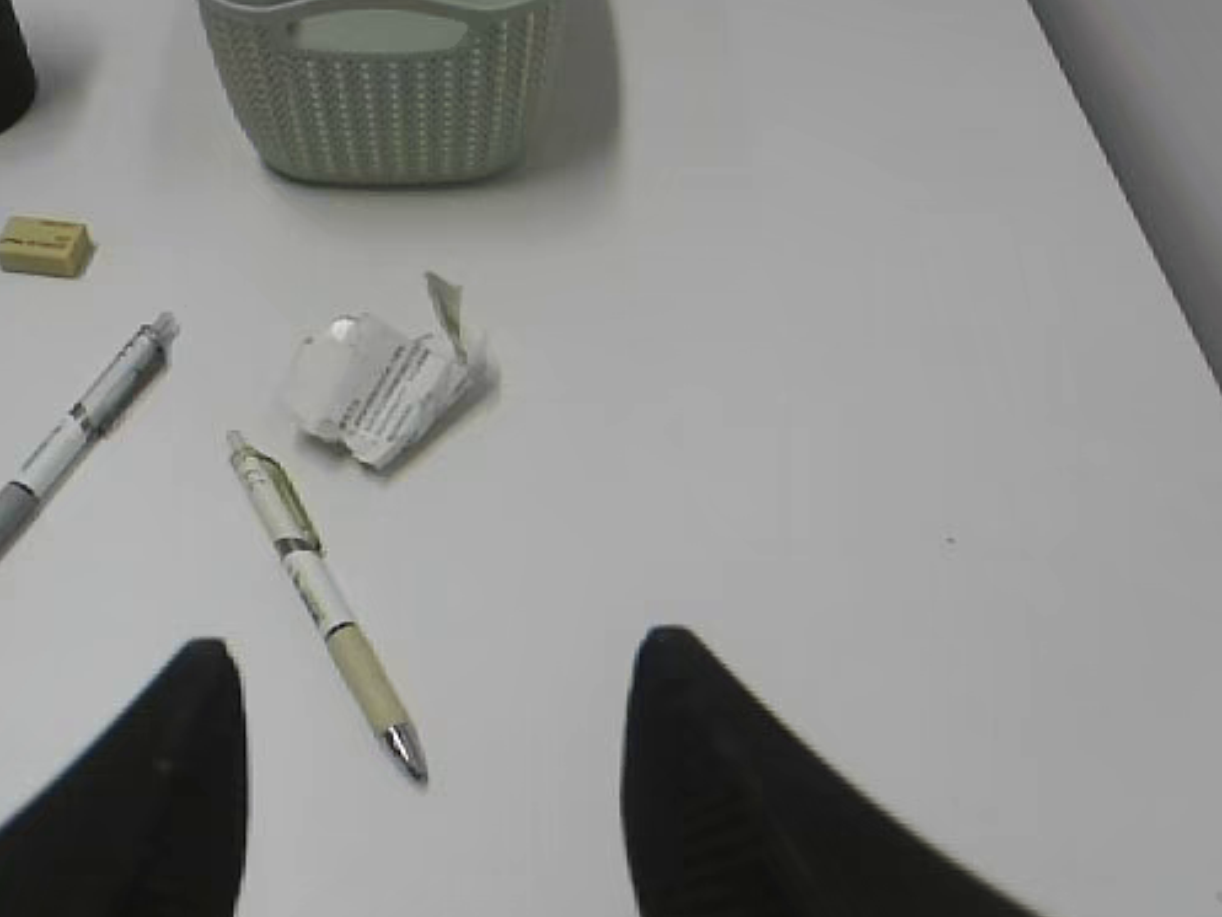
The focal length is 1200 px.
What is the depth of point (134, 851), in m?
0.081
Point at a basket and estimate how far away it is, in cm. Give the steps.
Location: (384, 55)
Endpoints: (215, 57), (554, 57)
Apparent size = 554 − 215 = 339 px
Physical size ≈ 13.4 cm
Distance from the camera = focal length × physical size / apparent size = 1200 × 13.4 / 339 = 47.4 cm
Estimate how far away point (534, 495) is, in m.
0.416
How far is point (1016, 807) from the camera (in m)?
0.347
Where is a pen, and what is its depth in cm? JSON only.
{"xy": [143, 355], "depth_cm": 45.0}
